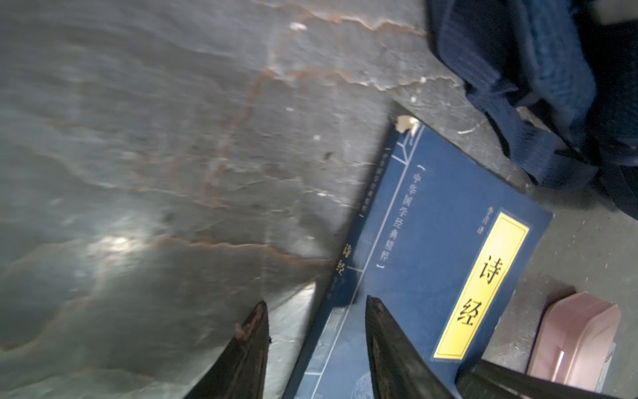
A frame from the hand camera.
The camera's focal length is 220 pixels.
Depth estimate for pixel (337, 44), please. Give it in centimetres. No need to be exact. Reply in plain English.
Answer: In camera coordinates, pixel (337, 44) has a depth of 9 centimetres.
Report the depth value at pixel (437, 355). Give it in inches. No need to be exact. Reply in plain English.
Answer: Pixel (437, 355) is at a depth of 5 inches.
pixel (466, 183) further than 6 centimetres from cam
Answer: Yes
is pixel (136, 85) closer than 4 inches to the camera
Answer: Yes
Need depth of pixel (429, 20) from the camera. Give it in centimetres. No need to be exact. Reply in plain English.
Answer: Pixel (429, 20) lies at roughly 10 centimetres from the camera.
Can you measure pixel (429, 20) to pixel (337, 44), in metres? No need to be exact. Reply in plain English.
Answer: A straight line from pixel (429, 20) to pixel (337, 44) would be 0.05 metres long.
